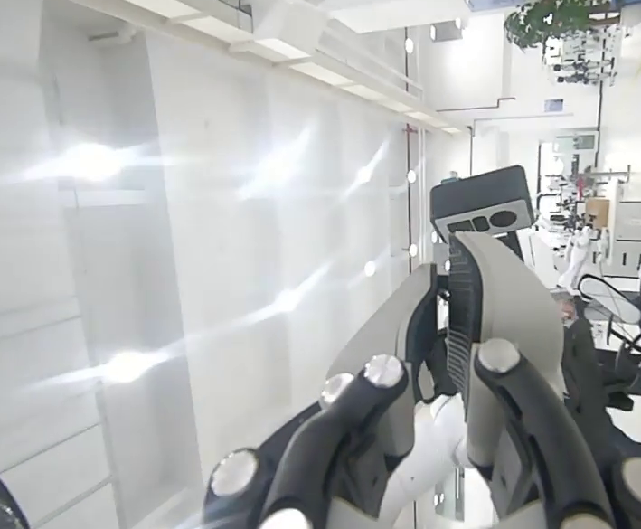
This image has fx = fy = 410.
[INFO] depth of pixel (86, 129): 438 centimeters
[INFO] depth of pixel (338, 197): 614 centimeters
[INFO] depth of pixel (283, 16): 482 centimeters
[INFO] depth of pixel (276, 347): 545 centimeters
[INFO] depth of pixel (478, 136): 667 centimeters
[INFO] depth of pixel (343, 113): 618 centimeters
